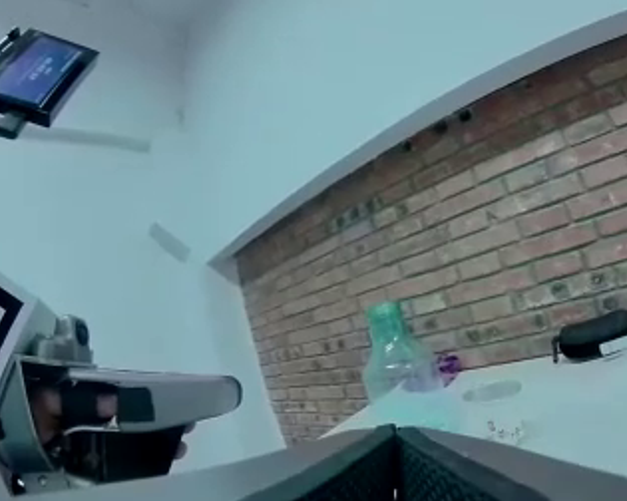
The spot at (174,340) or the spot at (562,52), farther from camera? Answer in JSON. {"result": "spot at (174,340)"}
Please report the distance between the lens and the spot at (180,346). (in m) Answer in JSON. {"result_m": 1.382}
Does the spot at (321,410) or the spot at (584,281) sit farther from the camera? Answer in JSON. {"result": "spot at (321,410)"}
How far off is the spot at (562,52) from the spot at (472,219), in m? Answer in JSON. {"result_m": 0.463}
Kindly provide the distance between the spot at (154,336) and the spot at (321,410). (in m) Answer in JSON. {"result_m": 0.823}
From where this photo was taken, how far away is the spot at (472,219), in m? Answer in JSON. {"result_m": 0.694}
